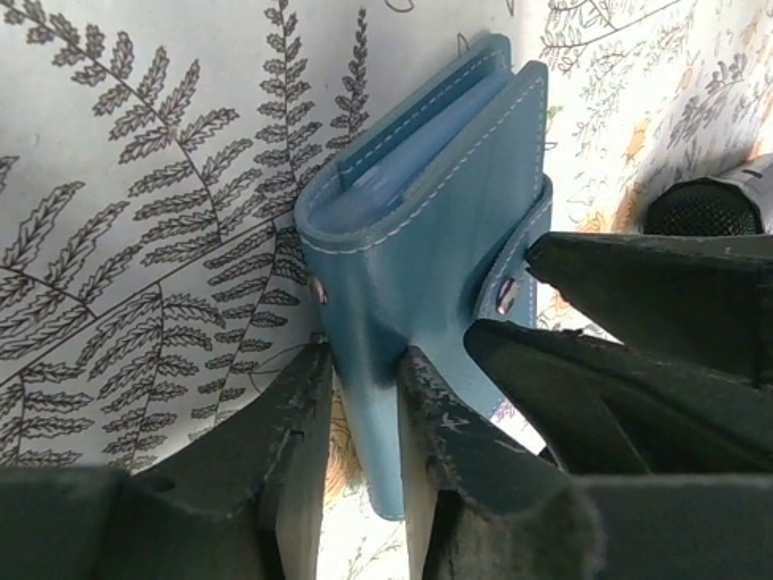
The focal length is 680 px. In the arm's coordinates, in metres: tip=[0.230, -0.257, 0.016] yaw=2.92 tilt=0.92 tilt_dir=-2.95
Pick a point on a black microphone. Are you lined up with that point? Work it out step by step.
Black microphone: pixel (713, 206)
Where the gripper would land if it went straight down: (359, 359)
Error right in the picture ≈ 0.204 m
Error up in the picture ≈ -0.031 m (as if seen from straight overhead; perspective puts the point's pixel above the landing spot)
Picture right, in the arm's axes = (cos(yaw), sin(yaw)) = (cos(2.92), sin(2.92)) = (-0.976, 0.220)
Picture up, in the arm's axes = (-sin(yaw), cos(yaw)) = (-0.220, -0.976)
Move = error right × picture right + error up × picture up = 0.204 × (-0.976, 0.220) + (-0.031) × (-0.220, -0.976) = (-0.192, 0.075) m
Goal = tip + move = (0.230, -0.257) + (-0.192, 0.075) = (0.038, -0.182) m
Distance to move = √((-0.192)² + 0.075²) = 0.206 m
Lined up (within 0.02 m)? 0.206 ≥ 0.02, so no
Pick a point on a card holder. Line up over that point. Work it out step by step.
Card holder: pixel (423, 211)
Where the gripper would land if it went straight down: (359, 359)
Error right in the picture ≈ 0.007 m
Error up in the picture ≈ 0.037 m
Picture right, in the arm's axes = (cos(yaw), sin(yaw)) = (cos(2.92), sin(2.92)) = (-0.976, 0.220)
Picture up, in the arm's axes = (-sin(yaw), cos(yaw)) = (-0.220, -0.976)
Move = error right × picture right + error up × picture up = 0.007 × (-0.976, 0.220) + 0.037 × (-0.220, -0.976) = (-0.015, -0.035) m
Goal = tip + move = (0.230, -0.257) + (-0.015, -0.035) = (0.215, -0.292) m
Distance to move = √((-0.015)² + (-0.035)²) = 0.038 m
Lined up to begin with (within 0.02 m)? 0.038 ≥ 0.02, so no
